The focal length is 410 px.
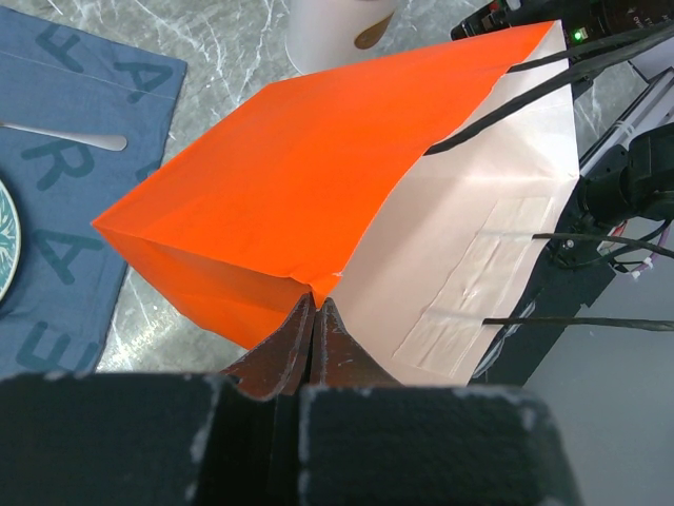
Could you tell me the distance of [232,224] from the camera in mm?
179

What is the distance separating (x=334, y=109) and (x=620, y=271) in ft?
1.60

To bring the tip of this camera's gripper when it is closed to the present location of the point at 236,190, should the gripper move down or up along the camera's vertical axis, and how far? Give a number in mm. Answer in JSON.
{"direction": "up", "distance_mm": 50}

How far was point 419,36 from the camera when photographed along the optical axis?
0.54 meters

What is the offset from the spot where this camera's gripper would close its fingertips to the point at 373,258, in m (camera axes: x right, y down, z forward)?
(0.034, -0.015, 0.161)

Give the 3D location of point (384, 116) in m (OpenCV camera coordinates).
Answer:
(0.023, -0.065, 0.194)

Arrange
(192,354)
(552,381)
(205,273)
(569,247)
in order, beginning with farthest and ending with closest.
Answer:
(569,247) > (552,381) > (192,354) > (205,273)

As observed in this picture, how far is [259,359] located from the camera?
0.286 ft

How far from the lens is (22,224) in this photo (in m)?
0.38

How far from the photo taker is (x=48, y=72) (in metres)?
0.42

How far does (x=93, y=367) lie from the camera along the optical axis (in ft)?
1.23

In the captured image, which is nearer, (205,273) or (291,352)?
(291,352)

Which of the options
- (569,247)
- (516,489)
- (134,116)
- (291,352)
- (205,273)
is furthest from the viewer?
(569,247)

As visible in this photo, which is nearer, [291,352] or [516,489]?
[516,489]

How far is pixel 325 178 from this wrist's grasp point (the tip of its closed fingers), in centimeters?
5.5

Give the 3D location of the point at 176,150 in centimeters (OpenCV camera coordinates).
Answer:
(-16.9, -11.2, 43.5)

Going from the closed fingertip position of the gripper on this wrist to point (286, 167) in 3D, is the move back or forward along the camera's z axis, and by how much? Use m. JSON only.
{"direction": "forward", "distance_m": 0.048}

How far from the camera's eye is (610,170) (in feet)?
1.81

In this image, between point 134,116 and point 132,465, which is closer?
point 132,465

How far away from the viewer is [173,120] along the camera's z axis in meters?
0.44

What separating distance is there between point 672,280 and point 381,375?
64.4 centimetres

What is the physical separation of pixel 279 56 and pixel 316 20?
9.6 cm

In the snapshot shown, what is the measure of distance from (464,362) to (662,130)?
0.35m

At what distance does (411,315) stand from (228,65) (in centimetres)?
35.9

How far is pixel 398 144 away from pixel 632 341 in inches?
20.21

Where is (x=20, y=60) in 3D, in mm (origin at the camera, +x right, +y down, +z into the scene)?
(-320, -198, 414)

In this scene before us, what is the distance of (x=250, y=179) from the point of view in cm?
20.6
